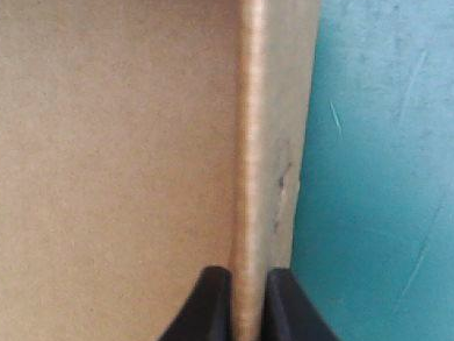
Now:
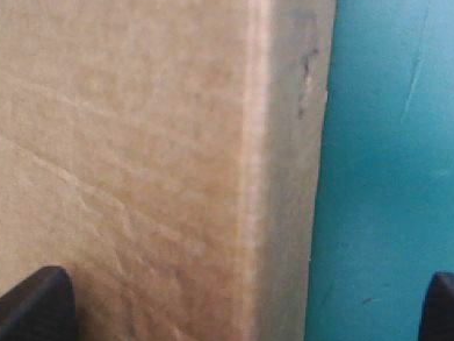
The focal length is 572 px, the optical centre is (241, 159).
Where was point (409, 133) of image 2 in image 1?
[406, 308]
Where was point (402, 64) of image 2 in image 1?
[410, 246]
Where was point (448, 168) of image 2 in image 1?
out of view
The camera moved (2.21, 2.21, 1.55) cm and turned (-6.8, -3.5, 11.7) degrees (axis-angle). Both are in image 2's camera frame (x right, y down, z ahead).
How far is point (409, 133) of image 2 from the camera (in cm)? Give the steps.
Match in image 1: (406, 308)
Lens distortion: small
With the camera's turn undone = (406, 308) rotated by (6.8, 3.5, -11.7) degrees = (461, 200)
Parallax in y = 200 - 133 = 67 px
Pixels from centre = 200 - 159 = 41 px
Depth = (focal length * move down - pixels from centre * move ahead) / parallax = (572 * 2.21 - 41 * 1.55) / 67 = (1264.12 - 63.55) / 67 = 1200.57 / 67 = 17.9 cm
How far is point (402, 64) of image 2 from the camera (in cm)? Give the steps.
Match in image 1: (410, 246)
Lens distortion: small
With the camera's turn undone = (410, 246) rotated by (6.8, 3.5, -11.7) degrees = (455, 139)
Parallax in y = 139 - 64 = 75 px
Pixels from centre = 139 - 159 = -20 px
Depth = (focal length * move down - pixels from centre * move ahead) / parallax = (572 * 2.21 - (-20) * 1.55) / 75 = (1264.12 - (-31)) / 75 = 1295.12 / 75 = 17.3 cm
